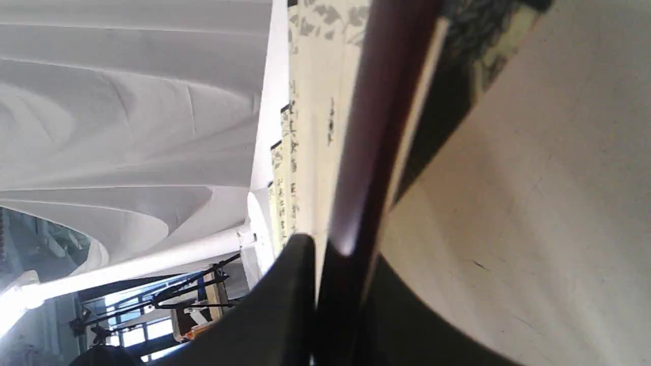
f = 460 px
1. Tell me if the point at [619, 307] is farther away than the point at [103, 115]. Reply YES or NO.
NO
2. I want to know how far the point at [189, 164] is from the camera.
About 2.3 m
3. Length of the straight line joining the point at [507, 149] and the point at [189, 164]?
About 2.2 m
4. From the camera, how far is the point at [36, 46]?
About 1.3 m
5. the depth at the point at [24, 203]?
About 2.1 m
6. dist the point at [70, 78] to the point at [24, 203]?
About 0.9 m
